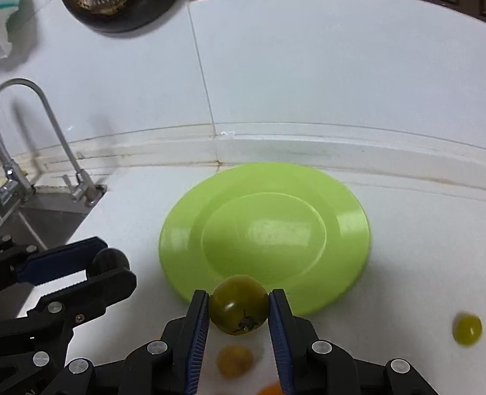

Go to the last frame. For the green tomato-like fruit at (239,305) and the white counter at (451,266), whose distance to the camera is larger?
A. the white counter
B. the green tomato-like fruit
A
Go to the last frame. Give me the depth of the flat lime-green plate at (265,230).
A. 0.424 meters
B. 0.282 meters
B
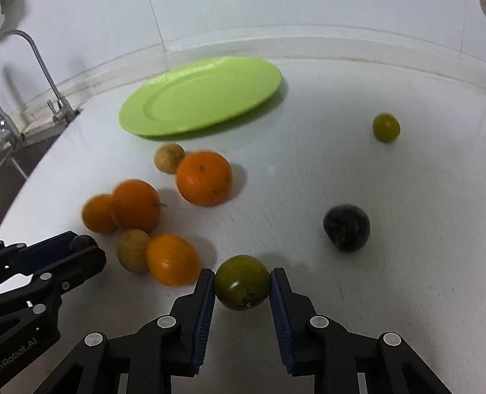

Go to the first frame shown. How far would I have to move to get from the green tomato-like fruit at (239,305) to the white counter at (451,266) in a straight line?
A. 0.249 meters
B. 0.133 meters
A
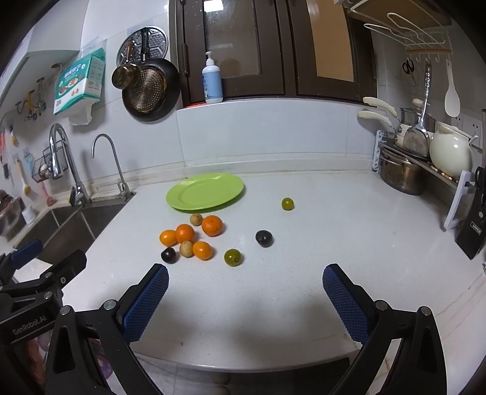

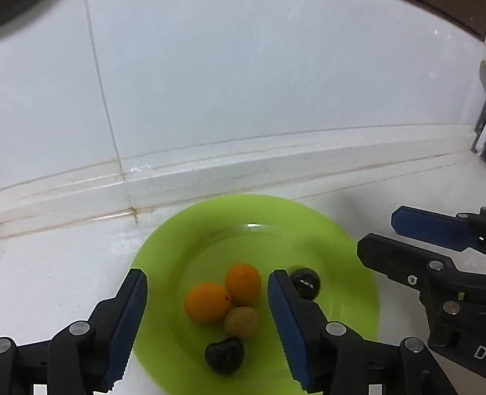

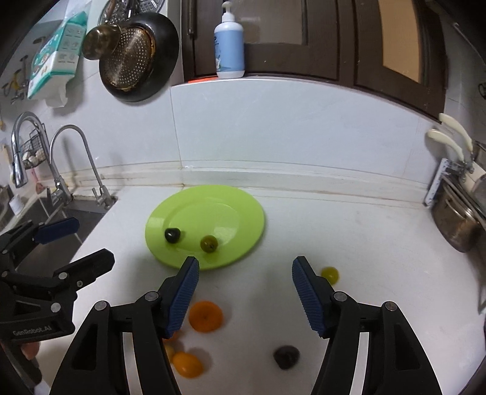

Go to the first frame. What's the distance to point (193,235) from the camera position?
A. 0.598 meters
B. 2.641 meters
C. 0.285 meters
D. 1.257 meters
C
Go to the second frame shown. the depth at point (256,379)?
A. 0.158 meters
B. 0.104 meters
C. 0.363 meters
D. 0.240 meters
B
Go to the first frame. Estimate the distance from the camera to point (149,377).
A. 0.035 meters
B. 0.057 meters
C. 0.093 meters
B
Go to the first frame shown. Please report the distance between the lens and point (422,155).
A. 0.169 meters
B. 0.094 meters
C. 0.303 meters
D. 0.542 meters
C
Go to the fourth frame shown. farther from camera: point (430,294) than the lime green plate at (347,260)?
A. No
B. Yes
A
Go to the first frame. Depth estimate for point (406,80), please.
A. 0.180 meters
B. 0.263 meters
B
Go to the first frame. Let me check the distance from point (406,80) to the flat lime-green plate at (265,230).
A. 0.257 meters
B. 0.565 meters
A
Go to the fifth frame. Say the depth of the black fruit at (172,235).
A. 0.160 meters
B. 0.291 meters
B
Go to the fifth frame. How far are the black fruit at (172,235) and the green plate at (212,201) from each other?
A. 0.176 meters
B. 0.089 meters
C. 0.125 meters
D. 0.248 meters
C
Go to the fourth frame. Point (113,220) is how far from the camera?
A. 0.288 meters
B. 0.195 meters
A
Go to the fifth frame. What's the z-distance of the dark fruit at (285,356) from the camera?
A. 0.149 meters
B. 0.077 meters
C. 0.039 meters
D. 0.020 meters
A
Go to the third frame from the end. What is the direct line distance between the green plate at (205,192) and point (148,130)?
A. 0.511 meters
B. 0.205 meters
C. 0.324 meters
C
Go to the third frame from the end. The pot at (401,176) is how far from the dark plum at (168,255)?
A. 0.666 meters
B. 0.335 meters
A
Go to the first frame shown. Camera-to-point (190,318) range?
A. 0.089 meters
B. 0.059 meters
A
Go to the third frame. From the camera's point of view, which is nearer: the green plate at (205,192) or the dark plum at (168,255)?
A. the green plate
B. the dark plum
B
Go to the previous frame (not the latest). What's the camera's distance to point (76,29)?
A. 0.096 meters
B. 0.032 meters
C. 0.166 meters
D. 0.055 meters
C
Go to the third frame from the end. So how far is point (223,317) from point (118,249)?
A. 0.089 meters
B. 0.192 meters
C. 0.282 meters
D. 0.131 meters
C
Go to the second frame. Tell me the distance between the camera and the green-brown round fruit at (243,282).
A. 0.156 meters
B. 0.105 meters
B
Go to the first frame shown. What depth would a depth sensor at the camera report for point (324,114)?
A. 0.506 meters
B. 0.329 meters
B
